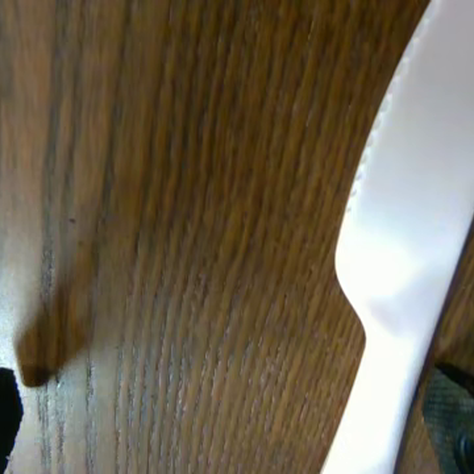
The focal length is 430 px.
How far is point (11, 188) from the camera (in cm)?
8.1
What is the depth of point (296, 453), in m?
0.107
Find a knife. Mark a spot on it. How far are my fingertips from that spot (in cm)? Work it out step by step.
Where the fingertips would meet: pixel (221, 389), depth ≈ 9.5 cm
Knife: pixel (453, 90), depth ≈ 7.2 cm
Forward = object depth − fingertip depth = 7.2 − 9.5 = -2.3 cm
Right of the fingertips ≈ 3.9 cm
Down from the fingertips ≈ -5.9 cm
Straight-line distance = √(forward² + right² + down²) = √((-2.3)² + 3.9² + (-5.9)²) = 7.4 cm
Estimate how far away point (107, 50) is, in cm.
7.1
